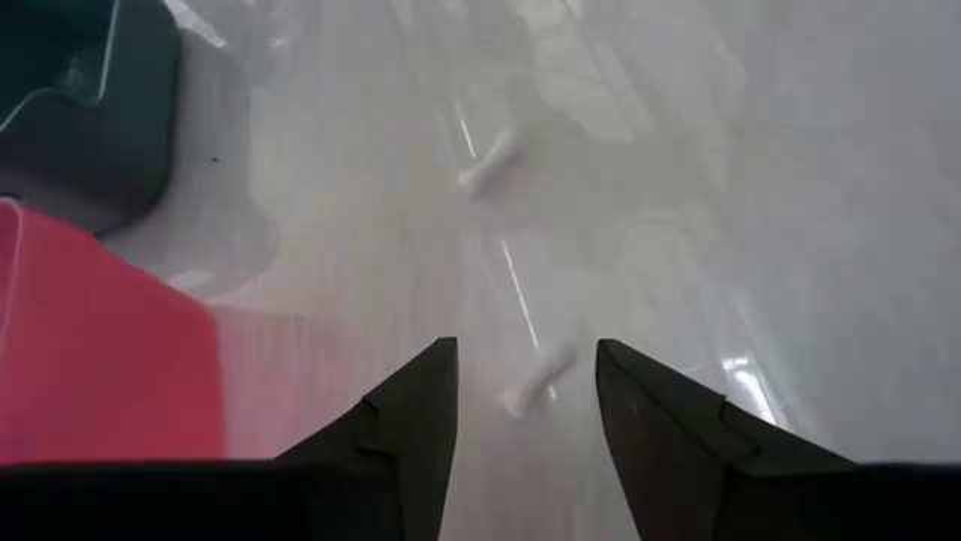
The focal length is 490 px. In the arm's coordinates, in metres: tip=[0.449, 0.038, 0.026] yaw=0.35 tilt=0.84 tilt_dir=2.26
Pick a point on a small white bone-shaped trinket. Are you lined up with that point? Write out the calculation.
Small white bone-shaped trinket: pixel (536, 380)
Spot straight below the gripper: (555, 382)
Offset right in the picture ≈ -0.005 m
Offset up in the picture ≈ 0.001 m
Picture right, in the arm's axes = (cos(yaw), sin(yaw)) = (cos(0.35), sin(0.35)) = (0.939, 0.343)
Picture up, in the arm's axes = (-sin(yaw), cos(yaw)) = (-0.343, 0.939)
Move = offset right · picture right + offset up · picture up = -0.005 · (0.939, 0.343) + 0.001 · (-0.343, 0.939) = (-0.005, -0.001) m
Target = tip + move = (0.449, 0.038) + (-0.005, -0.001) = (0.444, 0.037) m
Distance to move = √((-0.005)² + (-0.001)²) = 0.005 m
Lined up (within 0.02 m)? 0.005 < 0.02, so yes
